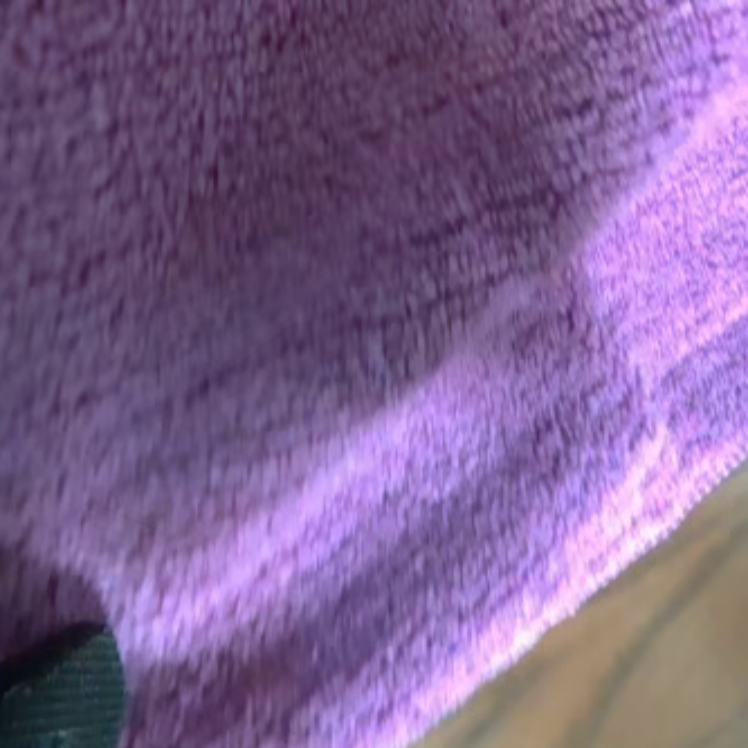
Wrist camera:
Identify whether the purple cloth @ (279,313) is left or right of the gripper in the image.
Easy: left.

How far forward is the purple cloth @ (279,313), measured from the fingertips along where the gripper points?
Approx. 23 millimetres.

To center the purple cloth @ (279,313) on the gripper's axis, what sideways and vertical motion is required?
Move 22 millimetres to the left and 40 millimetres up.

